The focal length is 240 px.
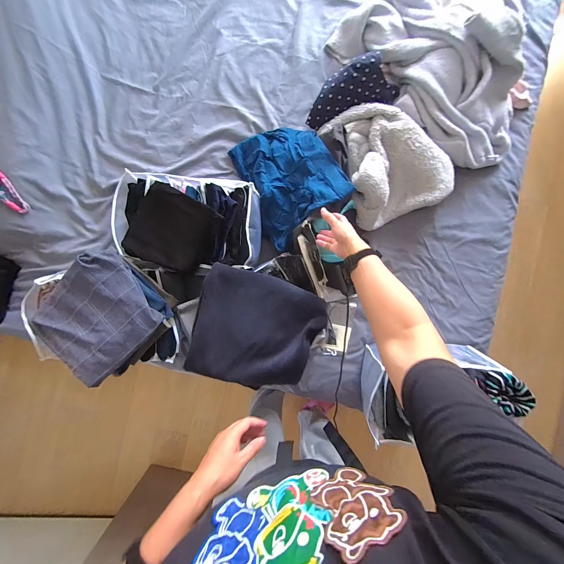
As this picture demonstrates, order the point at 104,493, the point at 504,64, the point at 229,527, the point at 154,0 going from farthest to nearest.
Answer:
the point at 104,493 → the point at 154,0 → the point at 504,64 → the point at 229,527

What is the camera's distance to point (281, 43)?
2.953 feet

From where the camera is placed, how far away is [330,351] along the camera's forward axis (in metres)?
0.838

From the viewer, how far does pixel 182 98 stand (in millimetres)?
891

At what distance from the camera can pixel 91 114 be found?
34.68 inches

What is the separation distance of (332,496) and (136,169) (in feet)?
3.502

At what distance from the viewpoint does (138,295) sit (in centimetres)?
61.8

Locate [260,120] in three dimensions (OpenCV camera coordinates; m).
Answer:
(-0.078, -0.571, 0.866)

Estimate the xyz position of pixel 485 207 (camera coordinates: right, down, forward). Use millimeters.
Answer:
(740, -271, 890)

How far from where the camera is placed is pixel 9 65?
2.550 feet

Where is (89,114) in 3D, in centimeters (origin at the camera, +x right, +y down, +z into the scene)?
(-69.1, -60.2, 87.8)

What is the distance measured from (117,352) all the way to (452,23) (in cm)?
137.3

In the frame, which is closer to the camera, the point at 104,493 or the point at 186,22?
the point at 186,22

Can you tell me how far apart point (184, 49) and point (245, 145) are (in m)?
0.456

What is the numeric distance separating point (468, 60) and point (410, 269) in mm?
673

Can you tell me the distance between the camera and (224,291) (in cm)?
55.6

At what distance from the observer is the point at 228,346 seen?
0.535 metres

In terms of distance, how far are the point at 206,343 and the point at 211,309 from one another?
7.3 centimetres

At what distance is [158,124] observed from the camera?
88.4 centimetres

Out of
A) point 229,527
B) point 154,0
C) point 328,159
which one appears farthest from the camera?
point 154,0

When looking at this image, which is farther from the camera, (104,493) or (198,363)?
(104,493)

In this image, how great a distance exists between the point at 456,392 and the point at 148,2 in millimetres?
1489

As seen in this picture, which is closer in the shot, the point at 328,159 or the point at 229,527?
the point at 229,527
